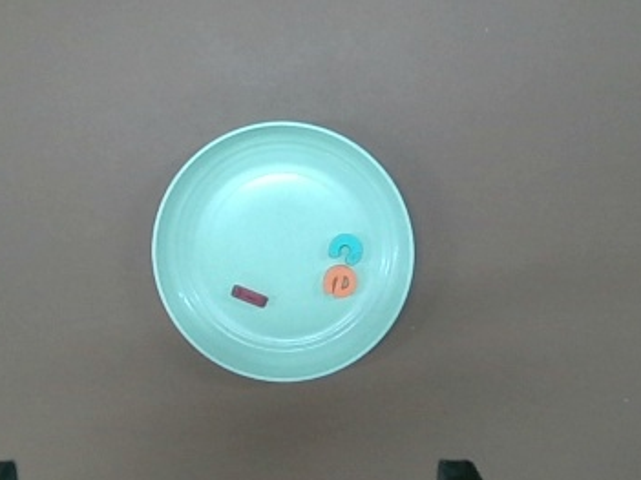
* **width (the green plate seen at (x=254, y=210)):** 19.8 centimetres.
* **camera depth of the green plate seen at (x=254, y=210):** 55.3 centimetres.
